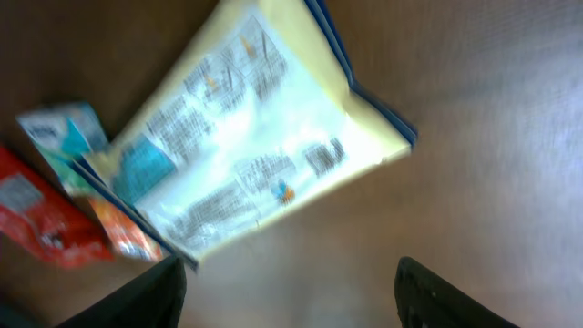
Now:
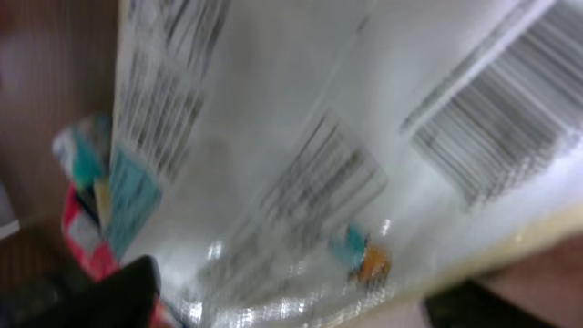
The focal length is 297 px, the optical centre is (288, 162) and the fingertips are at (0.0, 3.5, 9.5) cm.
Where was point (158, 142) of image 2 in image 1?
[181, 143]
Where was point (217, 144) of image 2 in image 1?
[219, 148]
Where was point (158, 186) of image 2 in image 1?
[175, 164]
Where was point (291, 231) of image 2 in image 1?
[253, 184]
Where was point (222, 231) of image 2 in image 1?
[212, 187]
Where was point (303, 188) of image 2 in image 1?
[261, 167]
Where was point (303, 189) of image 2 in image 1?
[261, 167]
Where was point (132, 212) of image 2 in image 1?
[149, 177]
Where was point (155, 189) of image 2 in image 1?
[173, 166]
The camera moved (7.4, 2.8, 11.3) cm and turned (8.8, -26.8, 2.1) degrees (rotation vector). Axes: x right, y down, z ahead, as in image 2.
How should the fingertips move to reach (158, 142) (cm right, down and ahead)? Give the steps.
Match in image 1: (181, 143)
Lens distortion: small
Corrected for the turn = (181, 143) rotated by (-8.8, 26.8, -2.1) degrees = (325, 191)
Parallax in x = 325 - 158 = 167 px
Pixels from centre = 325 - 288 = 37 px
Depth = (focal length * move right - pixels from centre * move ahead) / parallax = (297 * 7.4 - 37 * 11.3) / 167 = (2197.8 - 418.1) / 167 = 1779.7 / 167 = 10.7 cm
Right of the camera = (x - centre x) * depth / focal length = (158 - 288) * 10.7 / 297 = -4.7 cm
Down from the camera = (y - centre y) * depth / focal length = (142 - 162) * 10.7 / 297 = -0.7 cm
Offset = (right, down, depth) - fingertips = (-4.7, -0.7, 10.7) - (0.0, 3.5, 9.5) = (-4.7, -4.2, 1.2) cm
Between the fingers? no
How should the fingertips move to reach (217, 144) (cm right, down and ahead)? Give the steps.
Match in image 1: (219, 148)
Lens distortion: small
Corrected for the turn = (219, 148) rotated by (-8.8, 26.8, -2.1) degrees = (361, 195)
Parallax in x = 361 - 217 = 144 px
Pixels from centre = 361 - 288 = 73 px
Depth = (focal length * move right - pixels from centre * move ahead) / parallax = (297 * 7.4 - 73 * 11.3) / 144 = (2197.8 - 824.9) / 144 = 1372.9 / 144 = 9.5 cm
Right of the camera = (x - centre x) * depth / focal length = (217 - 288) * 9.5 / 297 = -2.3 cm
Down from the camera = (y - centre y) * depth / focal length = (144 - 162) * 9.5 / 297 = -0.6 cm
Offset = (right, down, depth) - fingertips = (-2.3, -0.6, 9.5) - (0.0, 3.5, 9.5) = (-2.3, -4.1, 0.0) cm
Between the fingers? no
